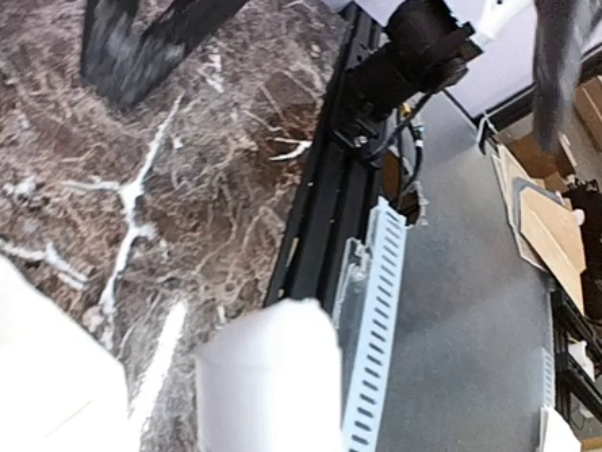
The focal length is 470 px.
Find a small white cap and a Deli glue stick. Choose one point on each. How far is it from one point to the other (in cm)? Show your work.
Small white cap: at (269, 370), depth ~ 5.7 cm
Deli glue stick: at (269, 444), depth ~ 5.6 cm
Difference across the image ~ 1.0 cm
Depth difference = 5.7 - 5.6 = 0.1 cm
Distance = sqrt(difference across the image**2 + depth difference**2) = sqrt(1.0**2 + 0.1**2) = 1.0 cm
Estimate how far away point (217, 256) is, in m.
0.303
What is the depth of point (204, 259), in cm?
29.5
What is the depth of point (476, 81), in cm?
63.1
